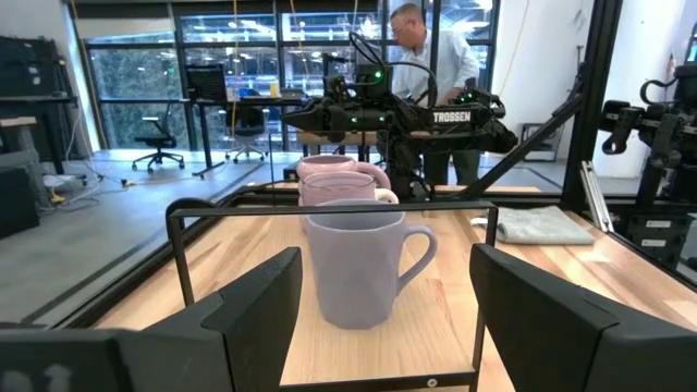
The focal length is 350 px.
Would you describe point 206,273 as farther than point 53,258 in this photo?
No

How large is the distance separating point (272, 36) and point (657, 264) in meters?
4.059

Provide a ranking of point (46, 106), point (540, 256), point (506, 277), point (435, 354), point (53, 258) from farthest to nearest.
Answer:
point (46, 106) → point (53, 258) → point (540, 256) → point (435, 354) → point (506, 277)

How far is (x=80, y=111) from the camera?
350.4 centimetres

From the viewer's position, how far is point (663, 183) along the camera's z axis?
30.10 inches

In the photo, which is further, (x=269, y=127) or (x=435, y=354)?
(x=269, y=127)

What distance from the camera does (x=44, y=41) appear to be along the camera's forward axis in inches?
120.25

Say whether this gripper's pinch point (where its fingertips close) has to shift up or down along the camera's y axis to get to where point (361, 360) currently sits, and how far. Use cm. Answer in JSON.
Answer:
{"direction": "down", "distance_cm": 11.0}

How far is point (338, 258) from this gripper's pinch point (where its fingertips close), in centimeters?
18.4

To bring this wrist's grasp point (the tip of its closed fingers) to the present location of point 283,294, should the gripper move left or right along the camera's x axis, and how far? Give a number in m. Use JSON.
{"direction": "left", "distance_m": 0.027}

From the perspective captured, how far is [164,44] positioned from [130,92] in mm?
679

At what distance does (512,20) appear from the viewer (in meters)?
3.746

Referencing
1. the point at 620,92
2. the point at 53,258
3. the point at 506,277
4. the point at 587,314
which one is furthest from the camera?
the point at 620,92

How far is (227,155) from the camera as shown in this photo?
4000mm

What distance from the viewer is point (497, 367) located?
326mm

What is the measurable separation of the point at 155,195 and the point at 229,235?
291.6 cm

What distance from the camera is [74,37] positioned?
373.0 cm

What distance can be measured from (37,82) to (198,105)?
4.085 feet

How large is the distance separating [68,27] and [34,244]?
2736 millimetres

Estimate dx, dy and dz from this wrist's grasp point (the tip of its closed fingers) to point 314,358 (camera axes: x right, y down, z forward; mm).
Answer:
(-41, 111, 176)

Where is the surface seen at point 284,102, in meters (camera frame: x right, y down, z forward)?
(-0.678, -0.974, 3.559)

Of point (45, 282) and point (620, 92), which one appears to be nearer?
point (45, 282)

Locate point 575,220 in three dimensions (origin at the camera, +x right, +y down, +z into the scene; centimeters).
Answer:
(43.8, 4.1, 68.5)

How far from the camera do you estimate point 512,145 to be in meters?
0.794

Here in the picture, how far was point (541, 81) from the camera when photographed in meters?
3.871

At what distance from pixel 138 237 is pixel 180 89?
231.9 centimetres

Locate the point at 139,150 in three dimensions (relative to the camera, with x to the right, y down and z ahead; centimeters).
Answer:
(-247.9, -56.8, 409.4)
